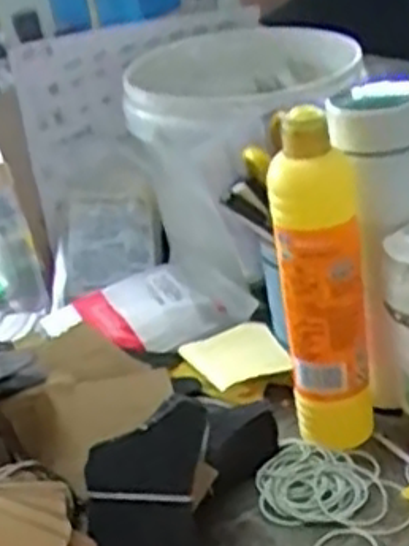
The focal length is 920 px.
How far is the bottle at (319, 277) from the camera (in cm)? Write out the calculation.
Edge pixels: (301, 104), (347, 450)
Actual span ≈ 23.3 cm
Apparent span = sqrt((347 - 301)^2 + (450 - 104)^2) = 349 px
Distance = focal length * actual span / apparent span = 920 * 23.3 / 349 = 61.4 cm
